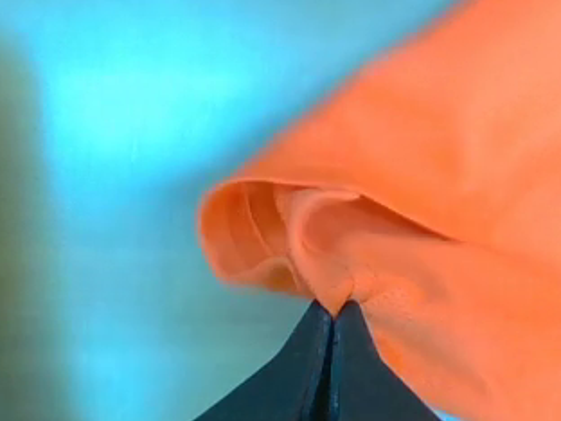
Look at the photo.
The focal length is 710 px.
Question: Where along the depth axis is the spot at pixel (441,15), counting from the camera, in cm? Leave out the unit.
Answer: 24

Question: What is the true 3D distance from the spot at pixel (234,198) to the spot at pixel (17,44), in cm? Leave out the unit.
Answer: 8

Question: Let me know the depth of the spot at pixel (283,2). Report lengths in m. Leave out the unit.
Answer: 0.24

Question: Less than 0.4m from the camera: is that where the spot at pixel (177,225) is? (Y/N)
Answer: Y.

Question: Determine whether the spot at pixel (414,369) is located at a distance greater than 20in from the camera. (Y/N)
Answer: N.

